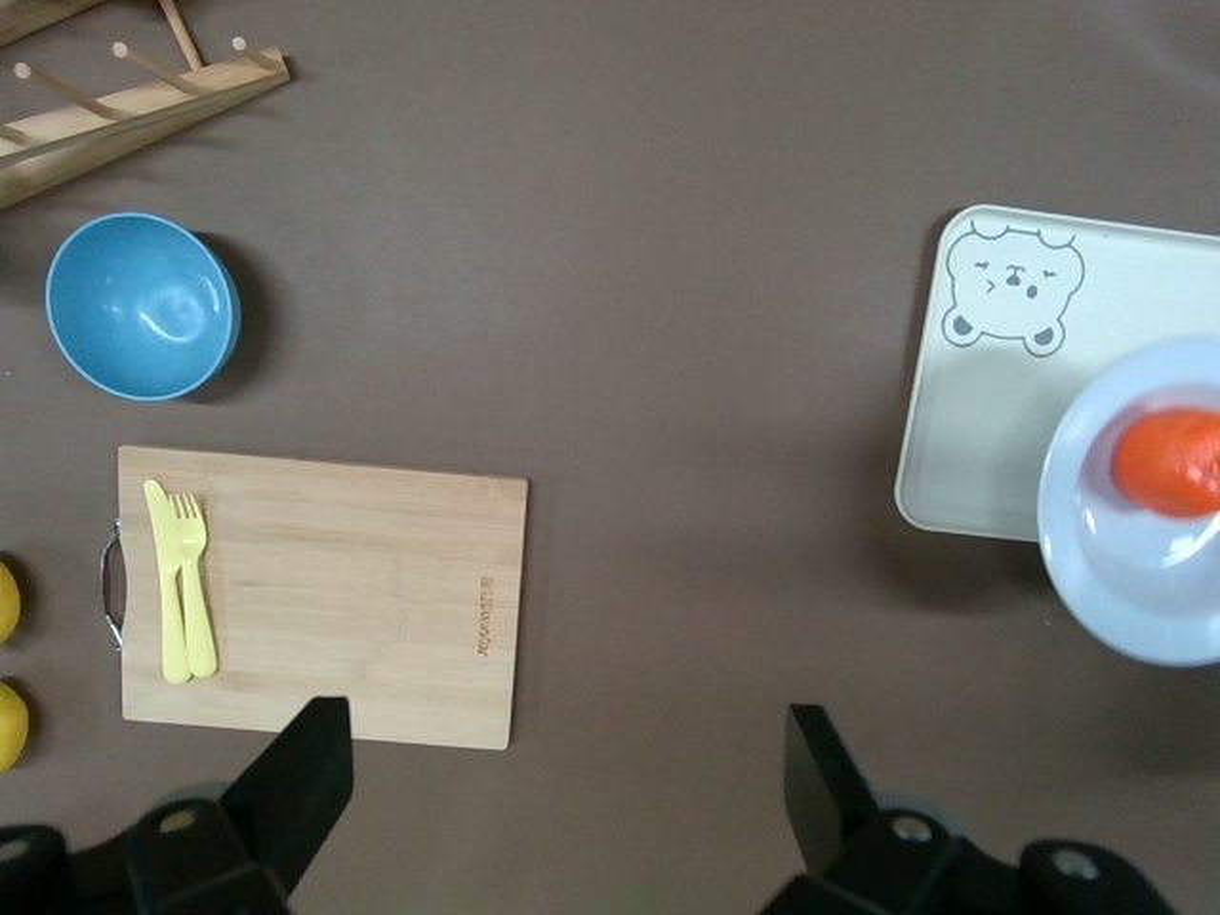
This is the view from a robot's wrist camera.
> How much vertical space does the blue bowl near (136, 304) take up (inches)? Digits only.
1.9
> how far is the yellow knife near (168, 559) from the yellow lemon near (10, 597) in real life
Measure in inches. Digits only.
5.1
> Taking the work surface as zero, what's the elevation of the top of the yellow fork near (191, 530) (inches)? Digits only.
0.7
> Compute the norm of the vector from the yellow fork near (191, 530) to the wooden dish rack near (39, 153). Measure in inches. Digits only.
11.6
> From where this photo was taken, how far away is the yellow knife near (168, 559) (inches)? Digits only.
23.6
